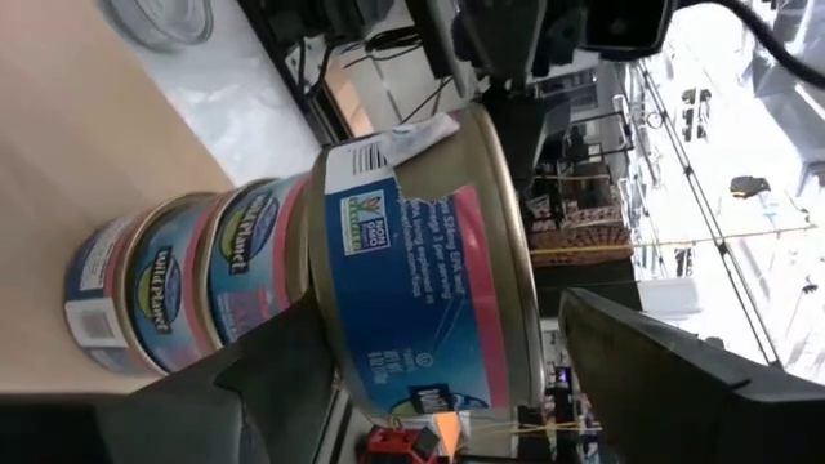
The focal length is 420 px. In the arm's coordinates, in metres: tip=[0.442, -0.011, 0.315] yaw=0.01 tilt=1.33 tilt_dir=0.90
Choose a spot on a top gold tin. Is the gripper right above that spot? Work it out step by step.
Top gold tin: at (426, 272)
Spot straight below the gripper: (156, 338)
Gap right in the picture: about -0.023 m, ignoring height (the point only appears right of the landing spot because of the viewpoint)
Gap up in the picture: about 0.000 m
Picture right, in the arm's axes = (cos(yaw), sin(yaw)) = (cos(0.01), sin(0.01)) = (1.000, 0.010)
Picture up, in the arm's axes = (-sin(yaw), cos(yaw)) = (-0.010, 1.000)
Move = gap right * picture right + gap up * picture up = -0.023 * (1.000, 0.010) + 0.000 * (-0.010, 1.000) = (-0.023, 0.000) m
Target = tip + move = (0.442, -0.011) + (-0.023, 0.000) = (0.419, -0.011) m
Distance to move = sqrt((-0.023)^2 + 0.000^2) = 0.023 m
Lined up (within 0.02 m)? 0.023 >= 0.02, so no
